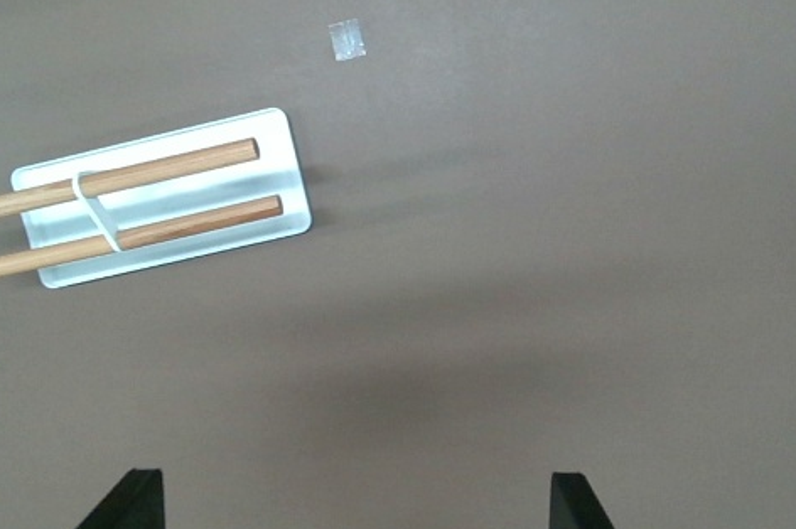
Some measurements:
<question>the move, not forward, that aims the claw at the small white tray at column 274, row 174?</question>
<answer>Left by 3.8 in, up by 3.2 in</answer>
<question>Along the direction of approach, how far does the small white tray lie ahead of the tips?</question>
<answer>~15.4 in</answer>
